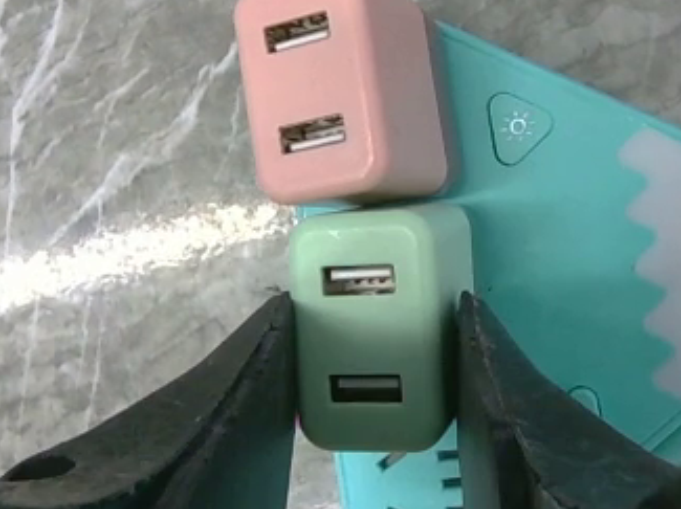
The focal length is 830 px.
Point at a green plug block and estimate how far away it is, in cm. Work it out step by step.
Location: (380, 319)
Endpoints: (381, 208), (381, 451)
Size in the image = 451 - 208 = 243 px
Actual size ≈ 4.1 cm
Depth = focal length * actual size / size in the image = 830 * 4.1 / 243 = 14.0 cm
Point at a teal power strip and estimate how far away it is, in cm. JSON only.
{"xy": [600, 246], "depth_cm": 17.4}
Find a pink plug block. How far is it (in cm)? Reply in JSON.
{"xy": [338, 82], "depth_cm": 14.1}
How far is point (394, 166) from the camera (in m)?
0.142
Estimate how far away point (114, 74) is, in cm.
22.5
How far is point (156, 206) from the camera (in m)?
0.223
